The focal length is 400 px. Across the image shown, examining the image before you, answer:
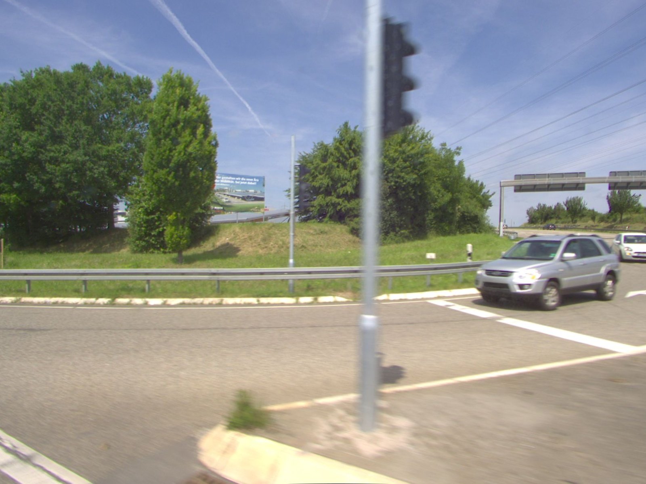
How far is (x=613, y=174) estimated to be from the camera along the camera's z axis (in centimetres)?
4330

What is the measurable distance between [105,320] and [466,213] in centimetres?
4171

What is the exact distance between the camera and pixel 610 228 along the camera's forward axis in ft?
255

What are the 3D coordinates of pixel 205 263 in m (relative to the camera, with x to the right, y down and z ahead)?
(-5.02, 0.88, 17.19)

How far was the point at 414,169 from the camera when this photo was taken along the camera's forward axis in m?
28.9

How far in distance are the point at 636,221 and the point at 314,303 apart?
3329 inches

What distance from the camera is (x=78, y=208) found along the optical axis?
28.5 meters

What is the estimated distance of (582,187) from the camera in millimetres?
44330

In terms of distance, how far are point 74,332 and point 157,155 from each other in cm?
983

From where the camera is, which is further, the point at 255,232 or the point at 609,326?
the point at 255,232

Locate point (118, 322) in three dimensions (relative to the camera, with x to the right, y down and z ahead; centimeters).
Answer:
(-422, 162, 834)

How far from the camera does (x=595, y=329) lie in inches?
276

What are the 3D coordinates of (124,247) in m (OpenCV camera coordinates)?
(-12.90, 0.36, 26.28)

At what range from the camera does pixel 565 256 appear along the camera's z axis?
385 inches

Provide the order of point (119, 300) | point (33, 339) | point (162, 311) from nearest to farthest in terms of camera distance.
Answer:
point (33, 339) → point (162, 311) → point (119, 300)

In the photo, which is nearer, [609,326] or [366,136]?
[366,136]

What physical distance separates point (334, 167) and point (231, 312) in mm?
21061

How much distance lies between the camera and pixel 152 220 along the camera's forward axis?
22537 mm

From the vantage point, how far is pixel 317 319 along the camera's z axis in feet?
27.6

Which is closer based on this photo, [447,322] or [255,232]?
[447,322]

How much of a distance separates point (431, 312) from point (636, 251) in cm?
1769

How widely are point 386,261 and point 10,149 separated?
24.1 m

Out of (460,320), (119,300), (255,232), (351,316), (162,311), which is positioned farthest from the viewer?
(255,232)
